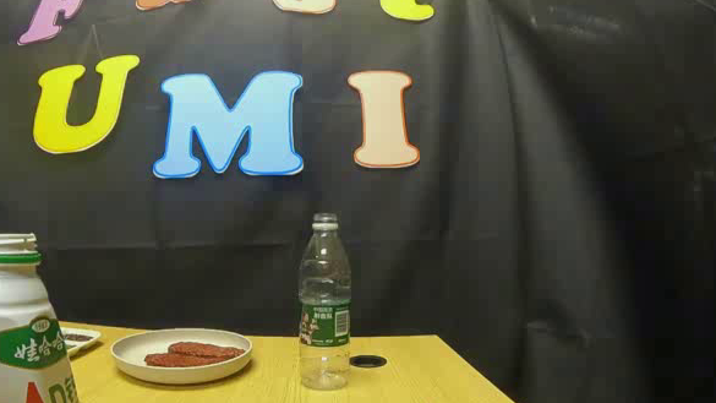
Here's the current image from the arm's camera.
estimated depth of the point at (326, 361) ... 36.7 cm
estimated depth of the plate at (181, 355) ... 44.5 cm
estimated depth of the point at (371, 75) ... 87.5 cm
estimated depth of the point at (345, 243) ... 80.9 cm
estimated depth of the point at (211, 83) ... 85.3 cm
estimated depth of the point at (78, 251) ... 76.6 cm
